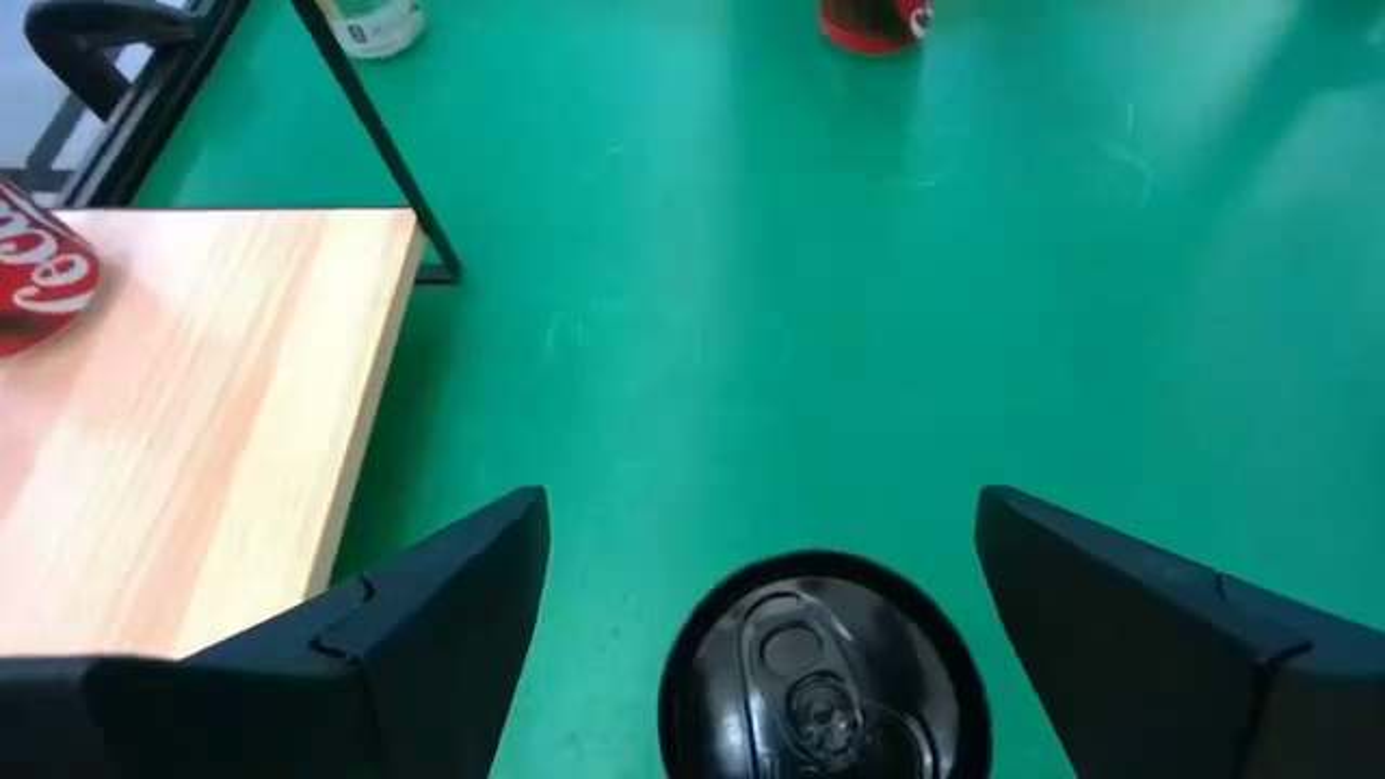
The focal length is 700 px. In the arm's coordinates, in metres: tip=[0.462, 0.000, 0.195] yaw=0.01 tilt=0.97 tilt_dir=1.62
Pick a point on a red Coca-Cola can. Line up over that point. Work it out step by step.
Red Coca-Cola can: at (50, 267)
Where the gripper would land: (764, 571)
Gap right in the image: about -0.275 m
Gap up in the image: about 0.157 m
Image right, in the arm's axes = (cos(yaw), sin(yaw)) = (cos(0.01), sin(0.01)) = (1.000, 0.010)
Image up, in the arm's axes = (-sin(yaw), cos(yaw)) = (-0.010, 1.000)
Move = gap right * image right + gap up * image up = -0.275 * (1.000, 0.010) + 0.157 * (-0.010, 1.000) = (-0.277, 0.154) m
New position = tip + move = (0.462, 0.000) + (-0.277, 0.154) = (0.185, 0.154) m
Length of the move = sqrt((-0.277)^2 + 0.154^2) = 0.317 m
Lined up before the move (within 0.02 m)? 0.317 >= 0.02, so no
